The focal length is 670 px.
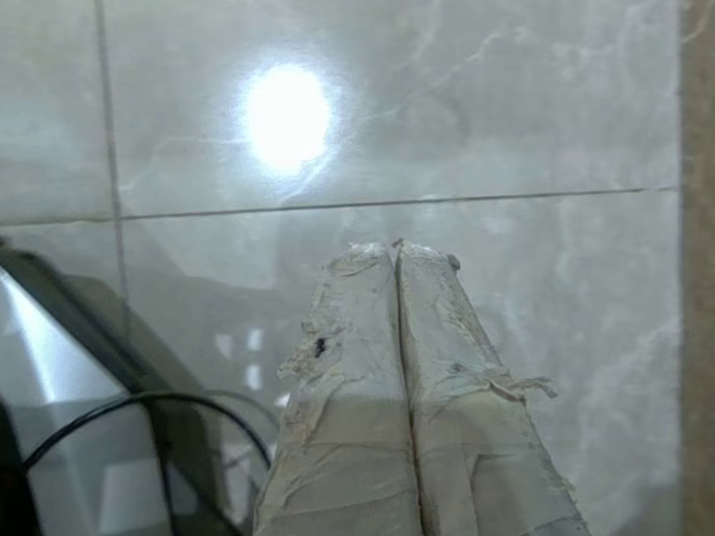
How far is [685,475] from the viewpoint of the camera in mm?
690

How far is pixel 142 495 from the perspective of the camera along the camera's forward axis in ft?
1.517

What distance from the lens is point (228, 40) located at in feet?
2.057

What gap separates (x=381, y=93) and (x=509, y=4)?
0.481 ft

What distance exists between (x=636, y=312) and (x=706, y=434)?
0.452 ft

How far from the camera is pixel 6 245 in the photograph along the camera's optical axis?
62.6 centimetres

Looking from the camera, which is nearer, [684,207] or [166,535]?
[166,535]

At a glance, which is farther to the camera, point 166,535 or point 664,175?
point 664,175

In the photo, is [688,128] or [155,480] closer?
[155,480]

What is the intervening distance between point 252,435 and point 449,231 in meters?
0.282

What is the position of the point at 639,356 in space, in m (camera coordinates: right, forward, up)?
(0.289, 0.686, -0.092)

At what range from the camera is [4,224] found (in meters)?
0.626

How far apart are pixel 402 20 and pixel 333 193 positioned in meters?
0.174

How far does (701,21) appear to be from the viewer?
2.066ft

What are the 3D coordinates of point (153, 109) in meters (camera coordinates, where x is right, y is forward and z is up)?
(-0.192, 0.627, 0.148)

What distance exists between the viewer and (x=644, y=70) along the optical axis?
25.97 inches

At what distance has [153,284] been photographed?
25.34 inches
